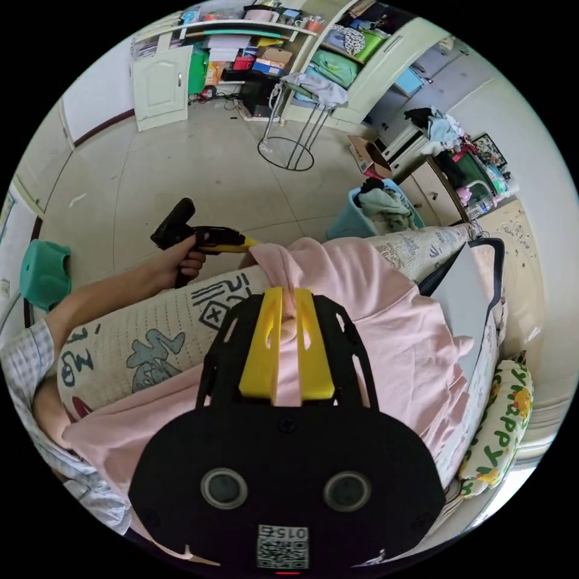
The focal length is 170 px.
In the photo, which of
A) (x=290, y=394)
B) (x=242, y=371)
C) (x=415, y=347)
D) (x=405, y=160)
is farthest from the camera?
(x=405, y=160)

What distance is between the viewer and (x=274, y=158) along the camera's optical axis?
3.051 feet

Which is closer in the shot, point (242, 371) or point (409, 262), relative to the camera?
point (242, 371)

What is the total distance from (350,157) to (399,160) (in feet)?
1.546

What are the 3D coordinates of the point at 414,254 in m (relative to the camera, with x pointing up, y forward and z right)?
(0.101, 0.372, 0.326)

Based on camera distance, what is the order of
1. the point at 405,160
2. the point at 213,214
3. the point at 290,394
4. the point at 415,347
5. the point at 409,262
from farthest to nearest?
the point at 405,160 > the point at 213,214 > the point at 409,262 > the point at 415,347 > the point at 290,394

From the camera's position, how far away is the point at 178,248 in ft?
0.723

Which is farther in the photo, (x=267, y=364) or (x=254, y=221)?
(x=254, y=221)

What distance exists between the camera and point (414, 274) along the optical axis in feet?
1.132

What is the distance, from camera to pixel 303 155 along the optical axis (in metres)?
1.025

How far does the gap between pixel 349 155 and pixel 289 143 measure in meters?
0.605

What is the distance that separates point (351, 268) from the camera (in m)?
0.254

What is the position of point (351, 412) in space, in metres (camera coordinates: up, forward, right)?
(-0.040, 0.046, 0.020)

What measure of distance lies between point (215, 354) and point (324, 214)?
0.997 m

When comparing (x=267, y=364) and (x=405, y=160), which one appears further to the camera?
(x=405, y=160)

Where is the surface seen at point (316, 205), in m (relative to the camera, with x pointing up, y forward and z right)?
(0.509, 0.911, 0.149)

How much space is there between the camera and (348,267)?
0.253 metres

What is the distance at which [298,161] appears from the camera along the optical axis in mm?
990

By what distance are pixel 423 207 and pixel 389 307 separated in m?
1.423

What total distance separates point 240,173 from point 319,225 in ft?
1.831

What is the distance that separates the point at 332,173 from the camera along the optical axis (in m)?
1.060

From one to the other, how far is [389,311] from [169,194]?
1.048 meters

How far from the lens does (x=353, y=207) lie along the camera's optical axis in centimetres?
64.5
